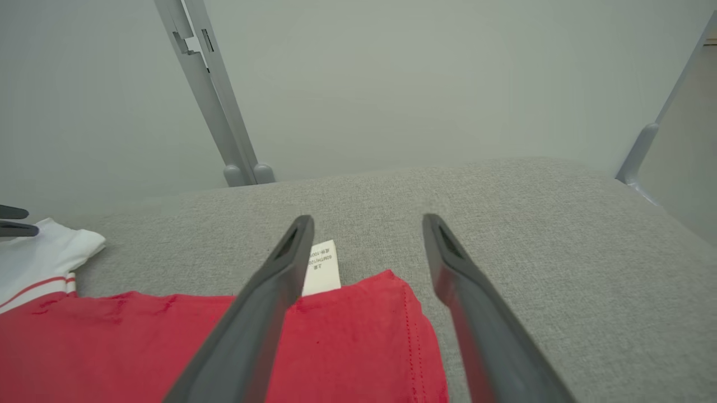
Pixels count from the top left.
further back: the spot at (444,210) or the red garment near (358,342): spot at (444,210)
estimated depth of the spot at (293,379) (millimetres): 147
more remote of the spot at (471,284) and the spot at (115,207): spot at (115,207)
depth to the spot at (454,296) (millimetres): 81
